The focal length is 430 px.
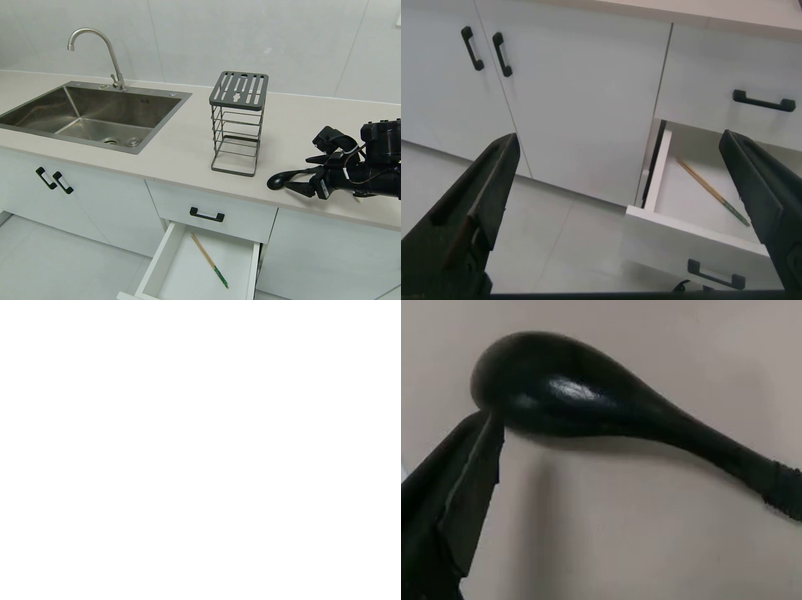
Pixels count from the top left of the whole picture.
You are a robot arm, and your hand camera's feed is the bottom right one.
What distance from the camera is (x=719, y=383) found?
0.649 ft

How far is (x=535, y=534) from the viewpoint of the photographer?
0.564ft

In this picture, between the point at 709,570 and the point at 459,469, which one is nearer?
the point at 459,469

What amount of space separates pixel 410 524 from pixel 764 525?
0.475 feet

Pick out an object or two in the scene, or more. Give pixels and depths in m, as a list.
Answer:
- spoon [573,402]: 0.158 m

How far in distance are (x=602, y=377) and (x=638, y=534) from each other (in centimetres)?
6.5

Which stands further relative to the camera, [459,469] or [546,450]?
[546,450]

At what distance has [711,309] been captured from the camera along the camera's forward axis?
0.684 feet

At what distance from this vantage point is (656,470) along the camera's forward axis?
7.23 inches

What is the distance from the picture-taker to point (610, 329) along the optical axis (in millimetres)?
199

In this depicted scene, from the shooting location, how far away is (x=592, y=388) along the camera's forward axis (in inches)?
6.22

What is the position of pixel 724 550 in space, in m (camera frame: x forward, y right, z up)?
(0.178, 0.051, -0.042)

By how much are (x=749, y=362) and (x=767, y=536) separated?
0.269 ft

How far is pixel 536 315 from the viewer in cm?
19.7

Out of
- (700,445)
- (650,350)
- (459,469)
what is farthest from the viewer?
(650,350)

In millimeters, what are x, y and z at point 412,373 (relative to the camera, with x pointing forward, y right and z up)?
(184, -77, 32)

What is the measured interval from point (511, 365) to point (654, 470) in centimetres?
7.2

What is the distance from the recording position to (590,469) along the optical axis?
181 mm
